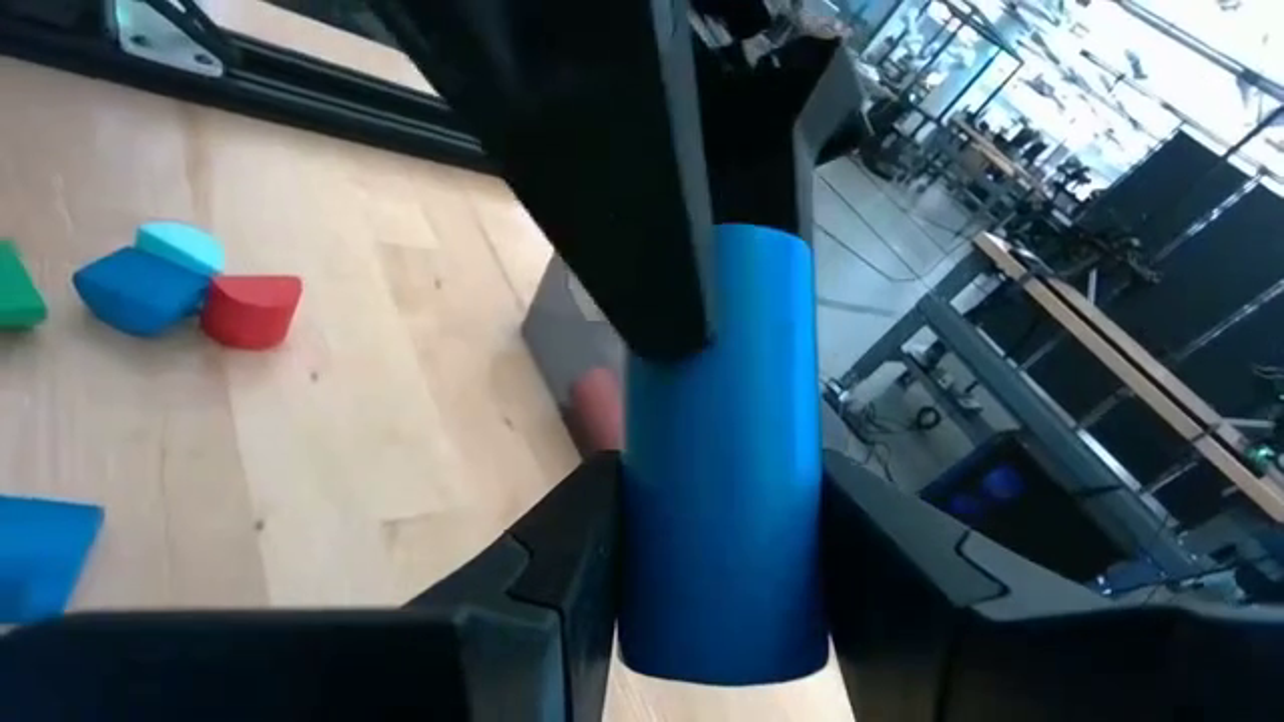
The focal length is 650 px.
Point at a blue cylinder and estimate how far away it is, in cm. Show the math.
Location: (719, 612)
Edge pixels: (624, 455), (819, 455)
Apparent size = 819 - 624 = 195 px
Real size: about 2.7 cm
Depth = focal length * real size / apparent size = 650 * 2.7 / 195 = 9.0 cm
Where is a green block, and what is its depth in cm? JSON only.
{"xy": [25, 311], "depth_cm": 24.0}
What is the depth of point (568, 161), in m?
0.085
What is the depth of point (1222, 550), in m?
2.355
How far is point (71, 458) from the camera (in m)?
0.231
